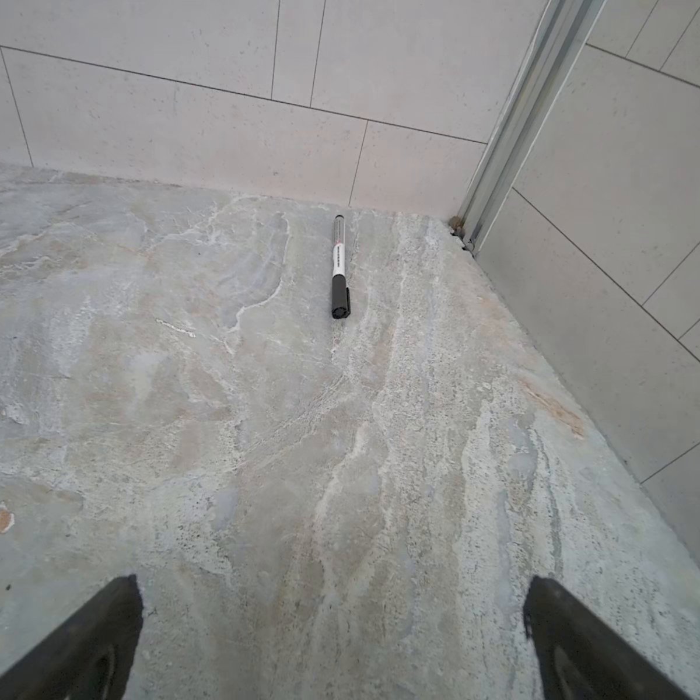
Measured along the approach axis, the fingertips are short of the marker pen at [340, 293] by twenty-two centimetres.
